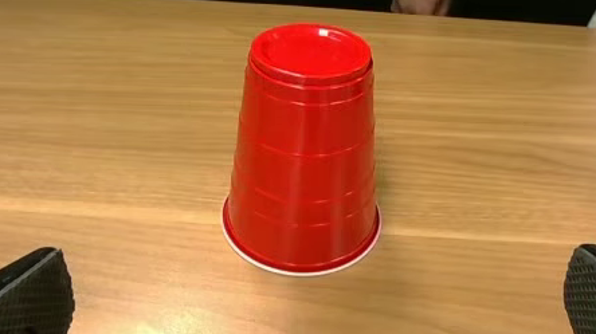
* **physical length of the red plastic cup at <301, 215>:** 135 mm
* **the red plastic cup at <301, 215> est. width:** 72 mm
